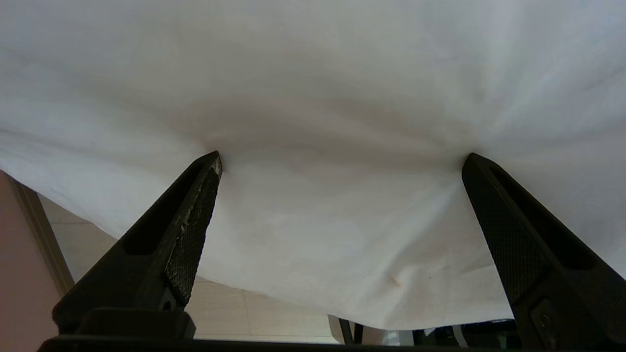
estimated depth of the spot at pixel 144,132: 13 cm
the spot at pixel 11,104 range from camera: 13 cm
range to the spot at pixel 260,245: 16 cm
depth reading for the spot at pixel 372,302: 17 cm
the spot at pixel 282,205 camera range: 15 cm
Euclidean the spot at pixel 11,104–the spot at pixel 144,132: 6 cm
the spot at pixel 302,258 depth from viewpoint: 16 cm
